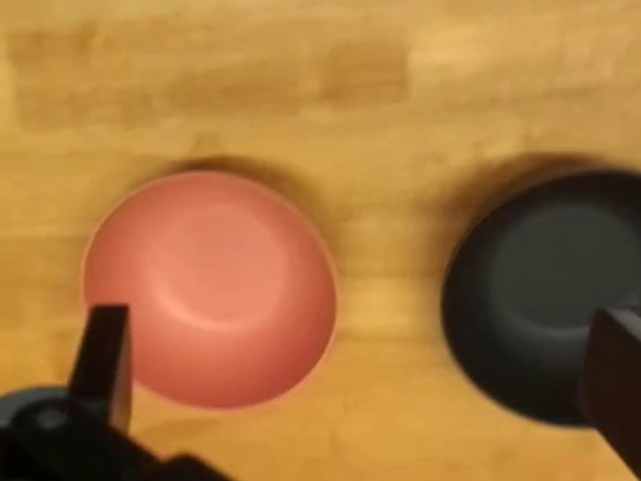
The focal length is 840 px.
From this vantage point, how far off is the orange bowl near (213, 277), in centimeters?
61.8 centimeters
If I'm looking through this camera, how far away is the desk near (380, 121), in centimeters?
57.6 centimeters
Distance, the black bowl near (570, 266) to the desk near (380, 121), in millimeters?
160 millimeters
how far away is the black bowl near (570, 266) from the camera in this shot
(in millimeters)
595 millimeters
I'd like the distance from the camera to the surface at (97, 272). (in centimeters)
59.5 centimeters
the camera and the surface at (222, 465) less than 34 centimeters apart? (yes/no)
no
